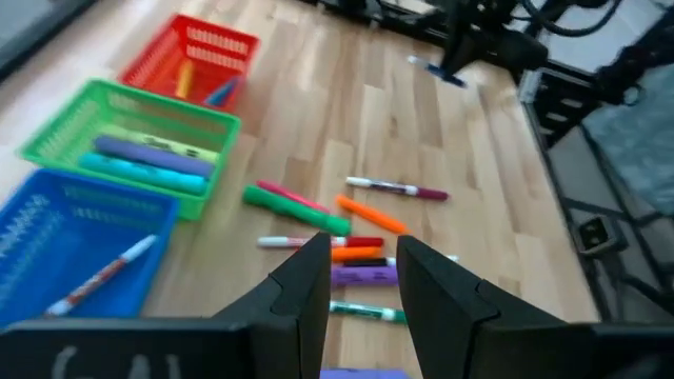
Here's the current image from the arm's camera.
> If this photo were printed mirror-reversed across a two-page spread, which page would the blue basket located at <76, 217> be on, right or left?
right
> With x growing to the right, is centre_x minus the blue basket located at <76, 217>'s x less than zero?
no
> Bucketing x into two bins where bin 0 is the left half, which does the purple marker located at <118, 147> fall in, column 0 or column 1?
column 0
> In the camera's view, which direction should the gripper travel to reach the purple marker located at <118, 147>, left or right?
left
